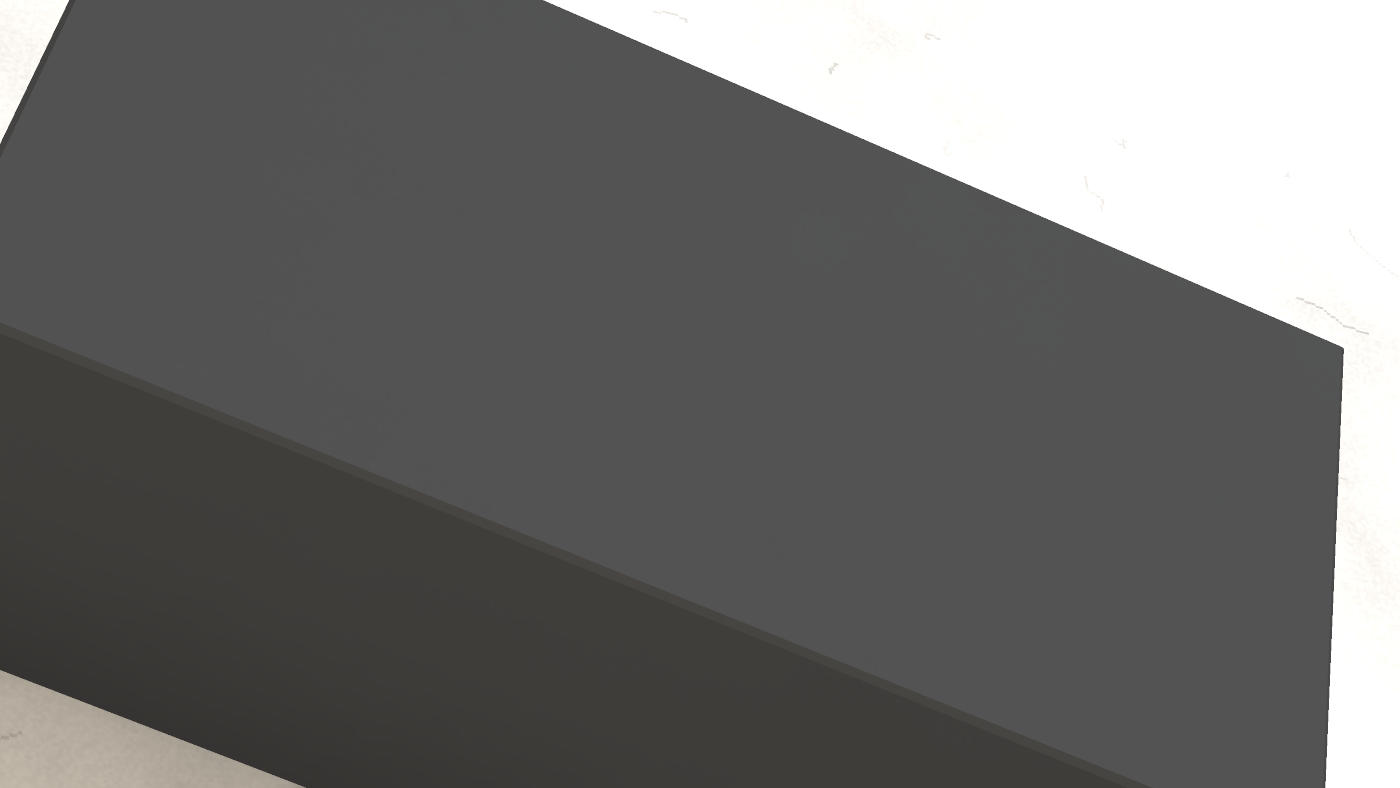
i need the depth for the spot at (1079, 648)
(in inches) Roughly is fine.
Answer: It's roughly 16 in from the lens.
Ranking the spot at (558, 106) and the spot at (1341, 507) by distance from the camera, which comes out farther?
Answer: That's the spot at (1341, 507).
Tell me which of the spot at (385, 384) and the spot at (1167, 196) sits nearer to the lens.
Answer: That's the spot at (385, 384).
